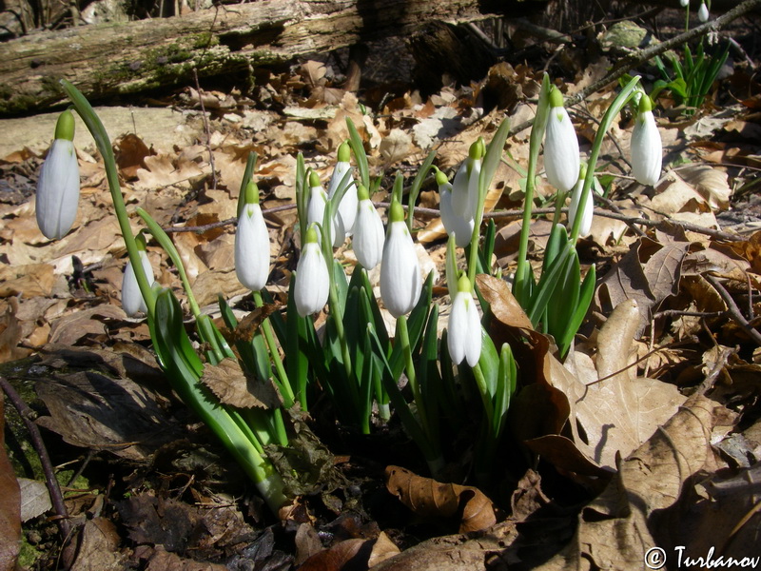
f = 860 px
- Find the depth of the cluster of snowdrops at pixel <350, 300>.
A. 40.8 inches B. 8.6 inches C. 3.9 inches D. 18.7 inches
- B
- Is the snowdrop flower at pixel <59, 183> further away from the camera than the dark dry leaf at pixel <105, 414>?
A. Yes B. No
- B
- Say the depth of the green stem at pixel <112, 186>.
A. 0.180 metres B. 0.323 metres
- A
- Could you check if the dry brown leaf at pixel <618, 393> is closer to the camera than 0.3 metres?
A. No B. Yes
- B
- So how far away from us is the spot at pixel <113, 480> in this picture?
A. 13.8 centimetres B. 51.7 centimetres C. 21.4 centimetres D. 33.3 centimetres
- C
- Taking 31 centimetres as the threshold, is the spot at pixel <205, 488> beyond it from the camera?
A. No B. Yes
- A
